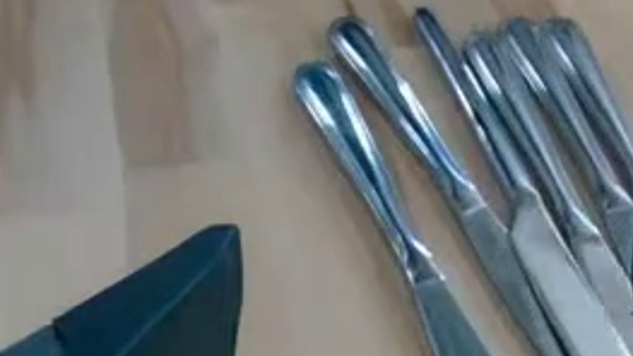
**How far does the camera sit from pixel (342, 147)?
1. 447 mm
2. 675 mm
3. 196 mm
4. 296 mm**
4.

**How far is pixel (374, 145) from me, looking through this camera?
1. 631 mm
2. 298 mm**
2.

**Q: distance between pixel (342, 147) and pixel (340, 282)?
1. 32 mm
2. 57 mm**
2.

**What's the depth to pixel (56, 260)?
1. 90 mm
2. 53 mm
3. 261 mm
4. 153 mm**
3.

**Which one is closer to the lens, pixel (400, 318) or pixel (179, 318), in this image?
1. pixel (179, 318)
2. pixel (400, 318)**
1.

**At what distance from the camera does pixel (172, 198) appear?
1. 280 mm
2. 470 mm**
1.

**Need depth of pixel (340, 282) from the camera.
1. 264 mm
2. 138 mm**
1.

